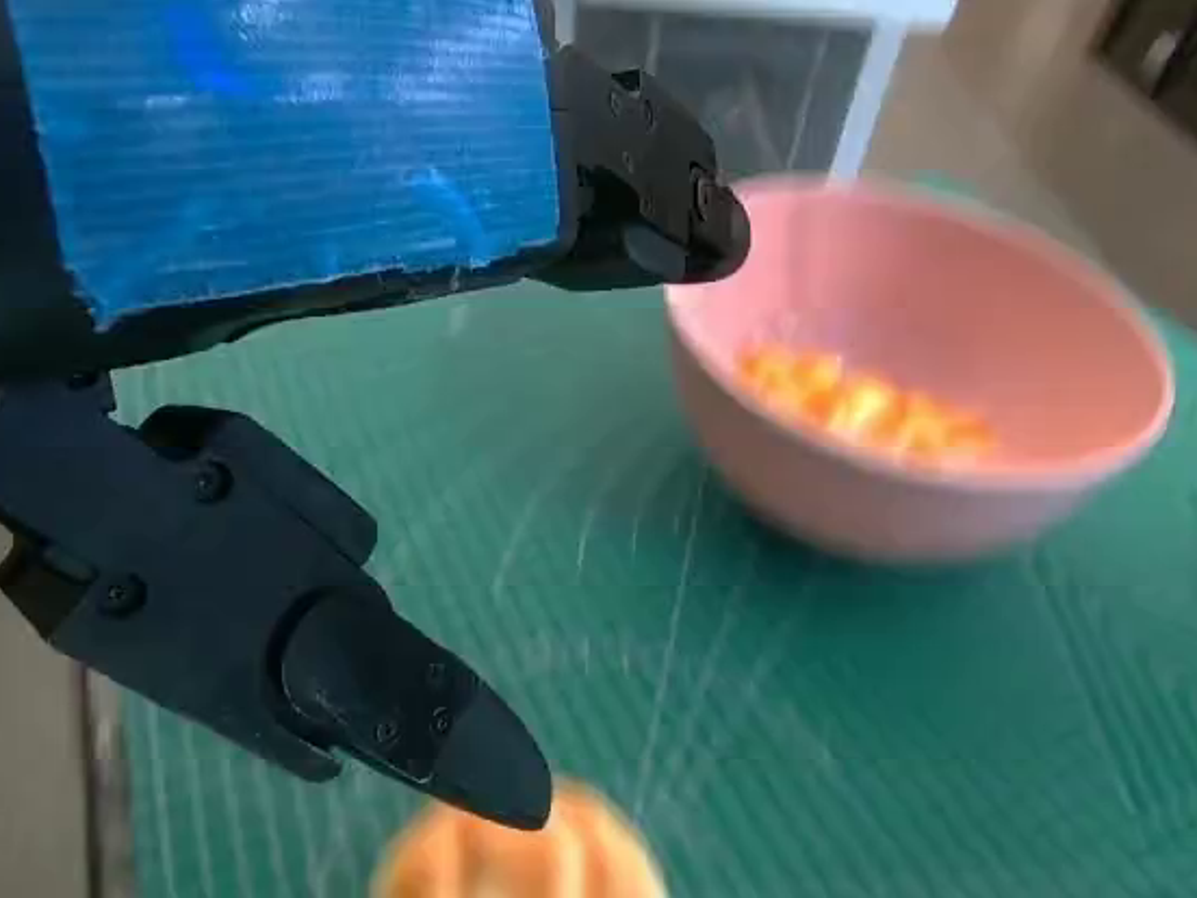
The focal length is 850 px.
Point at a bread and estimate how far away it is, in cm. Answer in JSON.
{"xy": [590, 853], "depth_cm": 22.4}
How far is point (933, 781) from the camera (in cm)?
28.4
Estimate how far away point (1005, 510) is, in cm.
27.5
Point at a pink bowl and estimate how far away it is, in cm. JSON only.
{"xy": [946, 300], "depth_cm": 42.0}
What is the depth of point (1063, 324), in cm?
37.5
